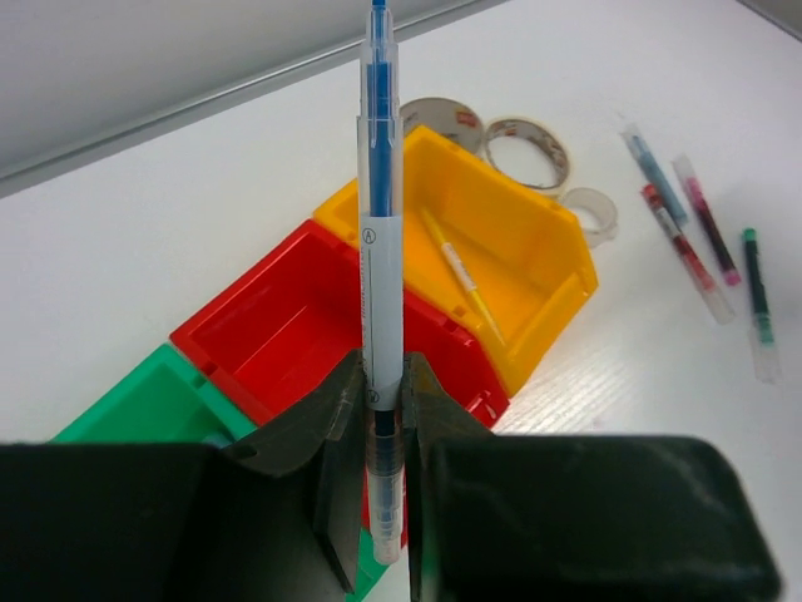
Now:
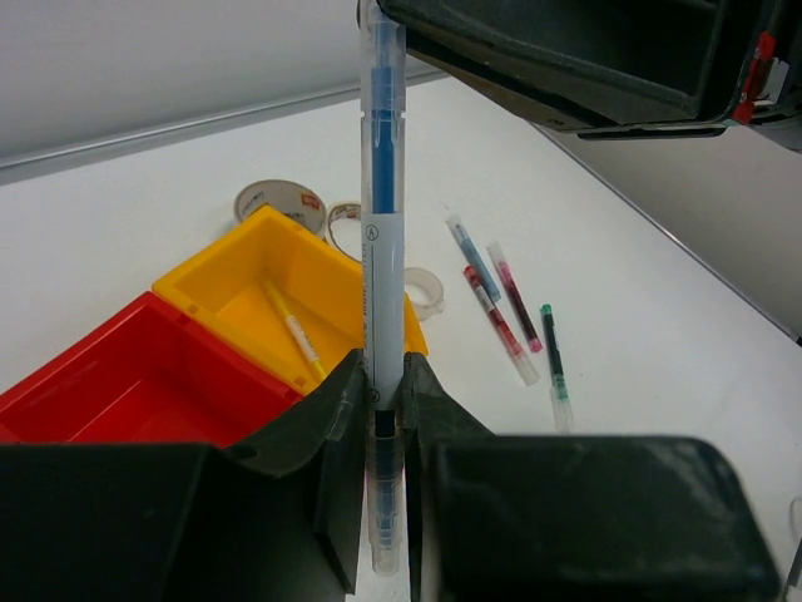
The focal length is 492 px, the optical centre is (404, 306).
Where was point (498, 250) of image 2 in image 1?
[686, 164]
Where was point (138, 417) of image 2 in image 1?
[305, 340]
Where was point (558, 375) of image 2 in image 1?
[761, 314]
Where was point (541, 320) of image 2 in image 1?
[741, 248]
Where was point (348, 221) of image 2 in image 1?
[507, 139]
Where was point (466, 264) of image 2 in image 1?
[645, 182]
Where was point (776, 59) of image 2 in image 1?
moved
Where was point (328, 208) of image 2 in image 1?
[486, 126]
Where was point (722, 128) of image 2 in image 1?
moved
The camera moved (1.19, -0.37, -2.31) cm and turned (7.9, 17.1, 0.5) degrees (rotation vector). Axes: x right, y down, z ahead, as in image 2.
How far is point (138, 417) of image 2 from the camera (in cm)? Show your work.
Same point in image 1: (305, 340)
Lens distortion: small
Corrected for the turn = (305, 340) rotated by (-7.9, -17.1, -0.5) degrees = (133, 420)
Parallax in x = 133 - 138 = -5 px, too small to triangulate
Depth ≈ 34.7 cm
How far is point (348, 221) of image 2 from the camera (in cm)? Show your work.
Same point in image 1: (507, 139)
Lens distortion: small
Corrected for the turn = (507, 139) rotated by (-7.9, -17.1, -0.5) degrees = (356, 214)
Parallax in x = 356 - 348 = 8 px, too small to triangulate
Depth ≈ 52.4 cm
